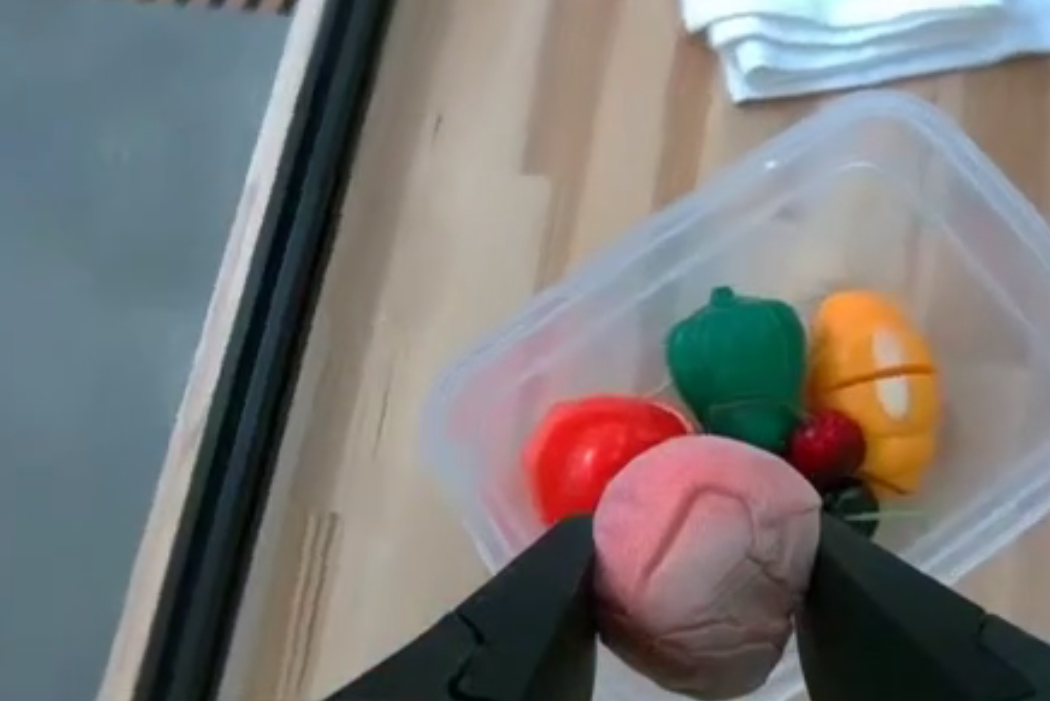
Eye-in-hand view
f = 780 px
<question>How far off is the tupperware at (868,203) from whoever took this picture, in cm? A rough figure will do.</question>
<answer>Close to 30 centimetres.</answer>
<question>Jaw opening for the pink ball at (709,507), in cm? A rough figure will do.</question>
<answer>Looks like 3 centimetres.</answer>
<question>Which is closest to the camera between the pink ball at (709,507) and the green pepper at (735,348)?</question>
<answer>The pink ball, I think.</answer>
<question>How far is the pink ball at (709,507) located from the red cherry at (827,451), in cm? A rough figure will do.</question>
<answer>Approximately 17 centimetres.</answer>
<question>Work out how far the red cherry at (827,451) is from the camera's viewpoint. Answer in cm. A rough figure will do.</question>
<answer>Close to 25 centimetres.</answer>
